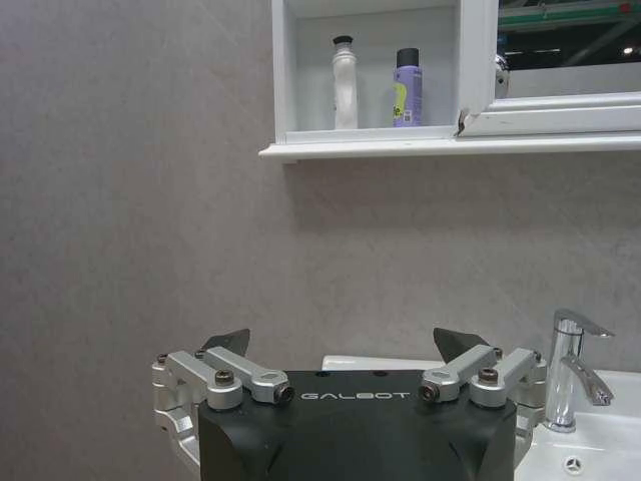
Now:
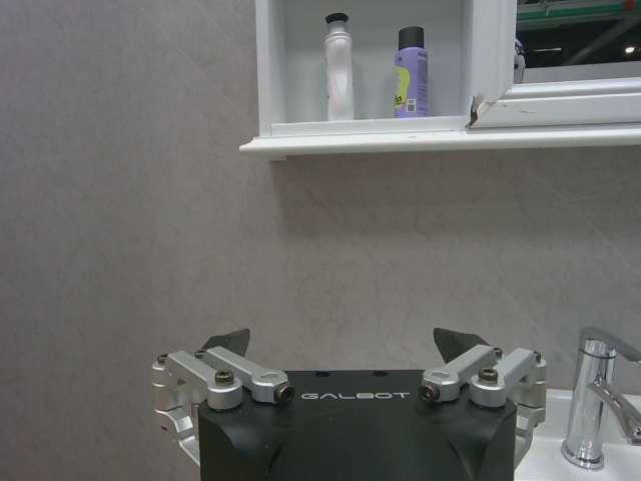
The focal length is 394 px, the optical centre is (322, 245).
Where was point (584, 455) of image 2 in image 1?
[559, 421]
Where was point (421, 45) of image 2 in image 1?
[416, 64]
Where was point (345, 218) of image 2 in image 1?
[349, 215]
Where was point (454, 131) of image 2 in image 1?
[444, 139]
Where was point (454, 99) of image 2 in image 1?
[445, 110]
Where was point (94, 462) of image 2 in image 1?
[120, 437]
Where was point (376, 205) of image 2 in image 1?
[377, 203]
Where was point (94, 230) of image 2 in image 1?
[122, 226]
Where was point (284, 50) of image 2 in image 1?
[296, 66]
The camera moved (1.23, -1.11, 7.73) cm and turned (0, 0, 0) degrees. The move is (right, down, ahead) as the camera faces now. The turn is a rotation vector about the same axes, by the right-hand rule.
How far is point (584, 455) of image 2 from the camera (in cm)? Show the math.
In image 1: (559, 421)
Lens distortion: small
Corrected for the turn = (559, 421) rotated by (0, 0, 0) degrees = (559, 421)
Shift in y = 421 - 455 = -34 px
Pixels from centre = 421 - 245 = 176 px
Depth = (focal length * move down - pixels from centre * move ahead) / shift = (394 * (-1.11) - 176 * 7.73) / (-34) = (-437.34 - 1360.48) / (-34) = -1797.82 / (-34) = 52.9 cm
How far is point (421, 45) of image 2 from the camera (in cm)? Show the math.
In image 1: (416, 64)
Lens distortion: small
Corrected for the turn = (416, 64) rotated by (0, 0, 0) degrees = (416, 64)
Shift in y = 64 - 45 = 19 px
Pixels from centre = 64 - 245 = -181 px
Depth = (focal length * move down - pixels from centre * move ahead) / shift = (394 * (-1.11) - (-181) * 7.73) / 19 = (-437.34 - (-1399.13)) / 19 = 961.79 / 19 = 50.6 cm
